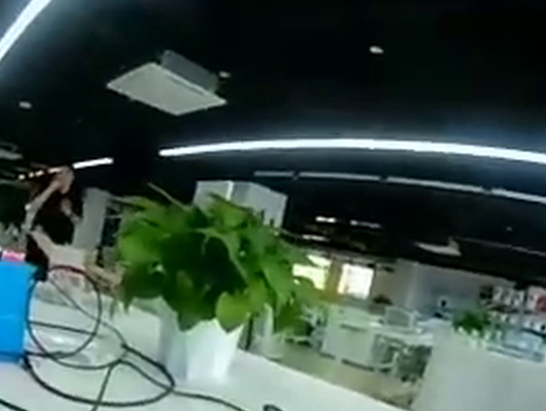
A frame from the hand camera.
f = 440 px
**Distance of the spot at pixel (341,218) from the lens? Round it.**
567 centimetres

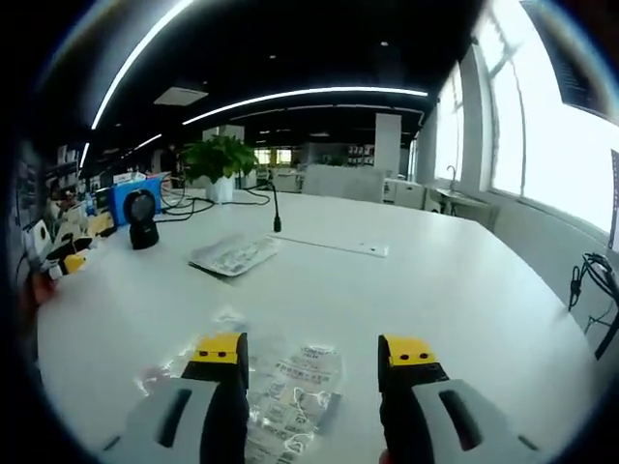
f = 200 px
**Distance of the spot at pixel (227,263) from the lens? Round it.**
31 centimetres

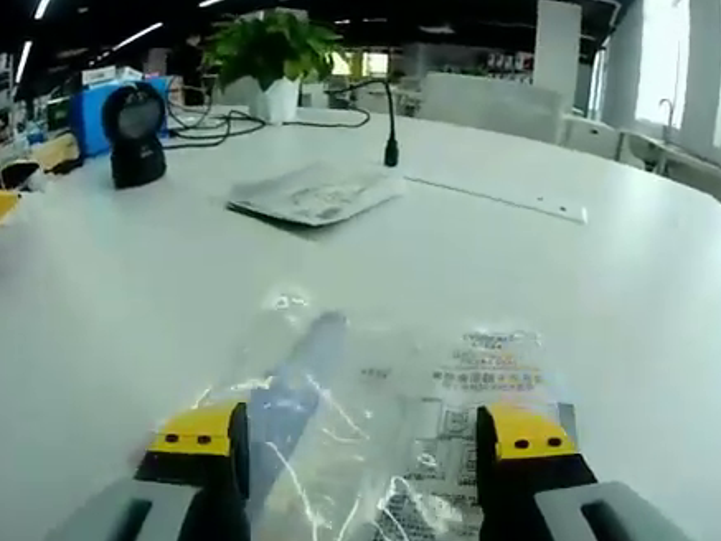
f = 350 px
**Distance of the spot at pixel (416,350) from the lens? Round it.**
17 centimetres

